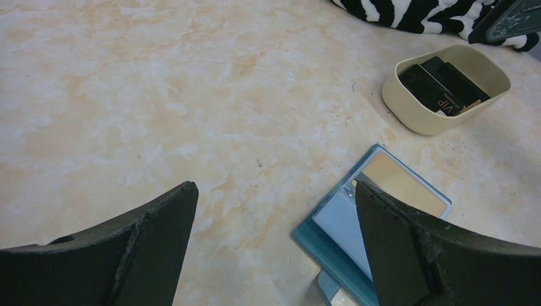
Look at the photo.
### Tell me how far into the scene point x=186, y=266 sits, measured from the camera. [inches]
roughly 8.8in

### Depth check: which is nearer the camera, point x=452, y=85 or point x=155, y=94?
point x=155, y=94

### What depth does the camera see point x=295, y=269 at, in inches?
roughly 9.4in

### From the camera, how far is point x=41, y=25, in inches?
roughly 13.2in

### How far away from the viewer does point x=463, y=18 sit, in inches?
roughly 20.0in

